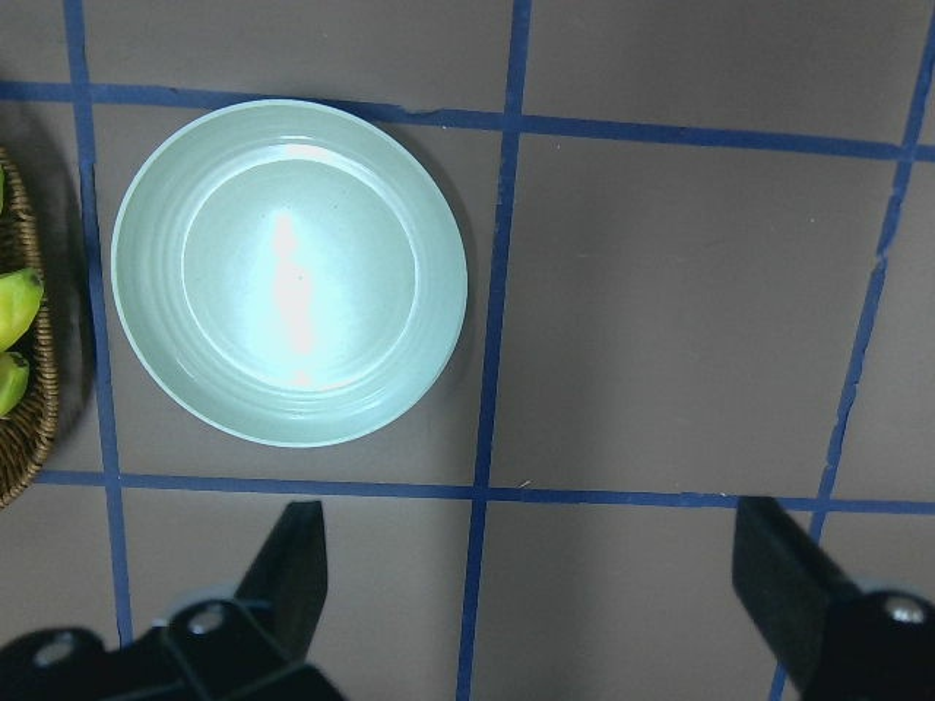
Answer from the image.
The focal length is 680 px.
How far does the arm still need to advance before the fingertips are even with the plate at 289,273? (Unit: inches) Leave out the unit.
9.9
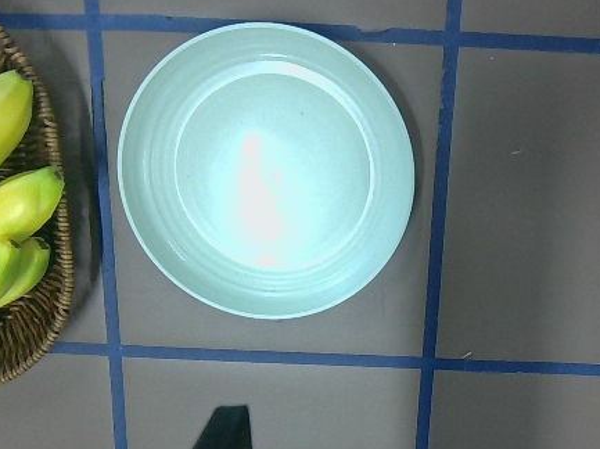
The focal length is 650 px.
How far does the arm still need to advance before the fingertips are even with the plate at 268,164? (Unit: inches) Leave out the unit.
11.9
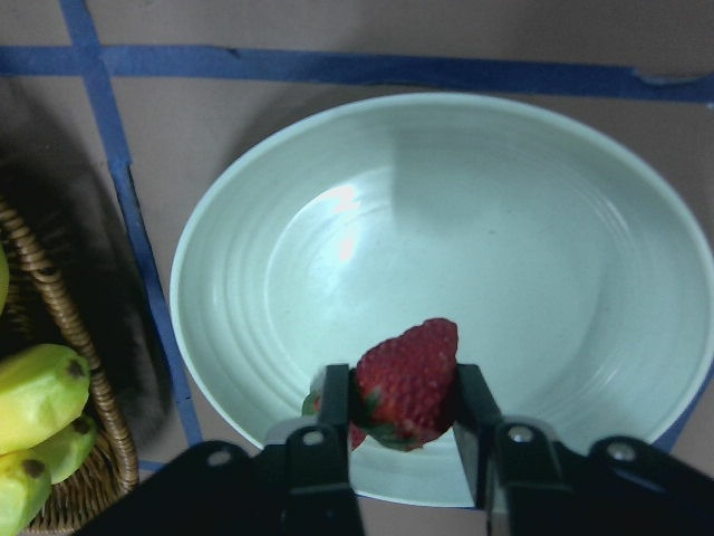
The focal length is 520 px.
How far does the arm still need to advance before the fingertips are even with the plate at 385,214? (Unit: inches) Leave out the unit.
1.5
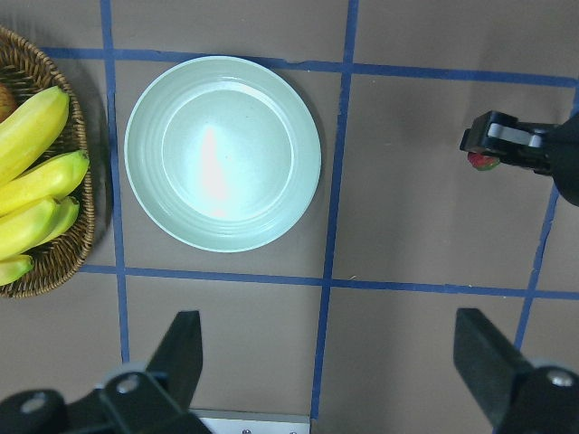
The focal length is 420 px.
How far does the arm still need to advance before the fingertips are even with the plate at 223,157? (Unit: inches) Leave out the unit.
11.7
